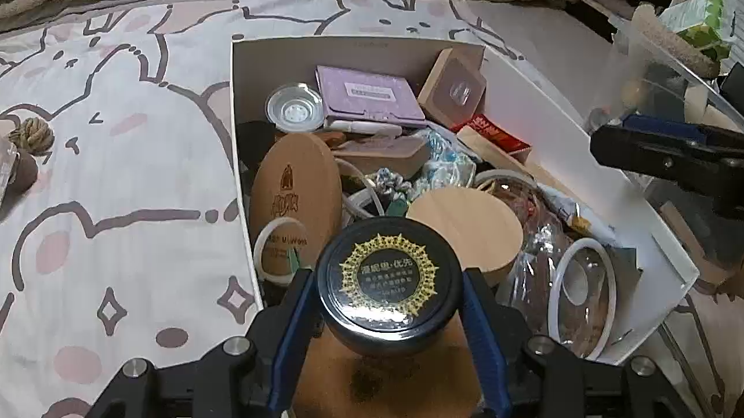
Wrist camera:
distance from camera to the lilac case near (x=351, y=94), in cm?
30.0 cm.

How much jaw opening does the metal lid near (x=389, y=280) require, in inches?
1.8 in.

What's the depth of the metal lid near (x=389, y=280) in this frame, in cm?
10.8 cm.

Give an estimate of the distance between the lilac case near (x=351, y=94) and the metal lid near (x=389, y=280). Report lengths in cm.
22.3 cm.

